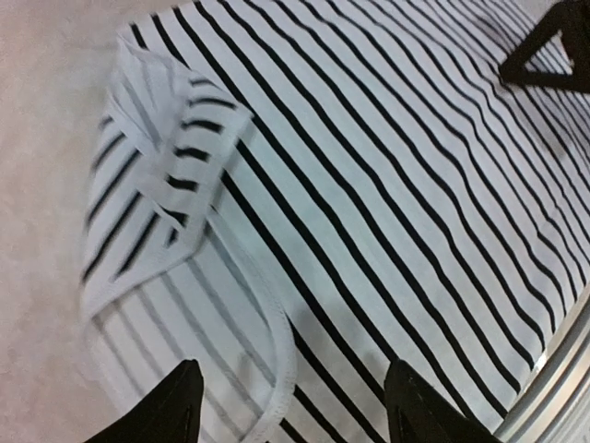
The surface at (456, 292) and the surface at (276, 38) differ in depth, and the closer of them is the surface at (456, 292).
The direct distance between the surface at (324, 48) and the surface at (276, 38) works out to 3.8 cm.
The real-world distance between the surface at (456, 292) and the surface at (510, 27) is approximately 29.4 cm.
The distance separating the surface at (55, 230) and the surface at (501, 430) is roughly 34.2 cm.
